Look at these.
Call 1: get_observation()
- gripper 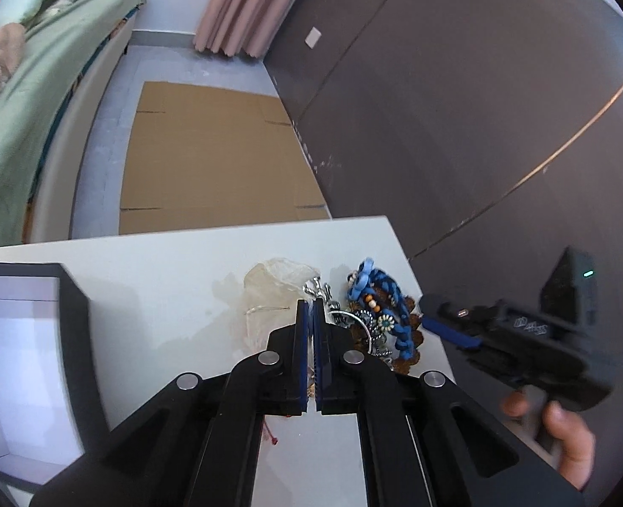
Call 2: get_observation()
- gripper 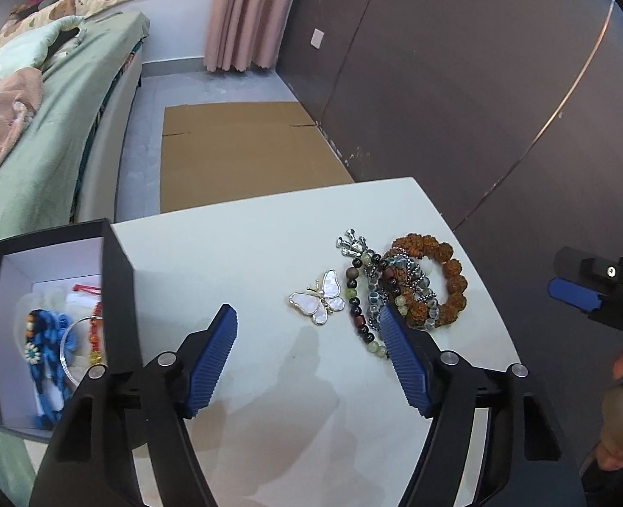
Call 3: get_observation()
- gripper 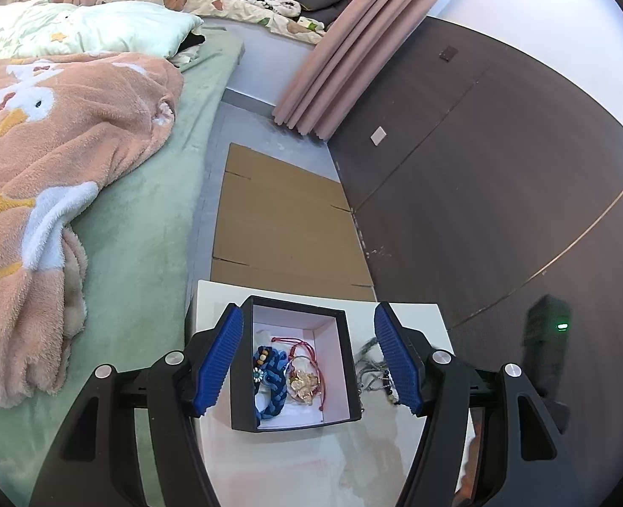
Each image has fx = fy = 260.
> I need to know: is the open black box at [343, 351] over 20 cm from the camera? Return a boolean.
true
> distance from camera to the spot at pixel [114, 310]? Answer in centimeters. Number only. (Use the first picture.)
13.4
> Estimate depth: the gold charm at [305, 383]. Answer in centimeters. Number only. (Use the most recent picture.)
25.7
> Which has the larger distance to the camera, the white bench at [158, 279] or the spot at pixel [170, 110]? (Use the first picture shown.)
spot at pixel [170, 110]
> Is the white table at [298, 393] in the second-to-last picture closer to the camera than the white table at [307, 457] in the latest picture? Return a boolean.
true
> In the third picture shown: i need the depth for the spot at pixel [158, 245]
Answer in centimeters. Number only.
26.2
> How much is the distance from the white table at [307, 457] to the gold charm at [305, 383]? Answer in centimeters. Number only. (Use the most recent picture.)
8.7
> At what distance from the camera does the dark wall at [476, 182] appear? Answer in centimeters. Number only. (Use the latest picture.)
79.3
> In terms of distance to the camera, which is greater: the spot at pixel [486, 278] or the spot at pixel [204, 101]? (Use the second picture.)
spot at pixel [204, 101]
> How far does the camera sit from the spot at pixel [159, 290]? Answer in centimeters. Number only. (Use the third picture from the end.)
15.7
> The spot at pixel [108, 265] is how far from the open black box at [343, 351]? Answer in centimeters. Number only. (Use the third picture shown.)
26.3
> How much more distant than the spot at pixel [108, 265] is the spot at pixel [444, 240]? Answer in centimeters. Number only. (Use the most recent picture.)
67.7
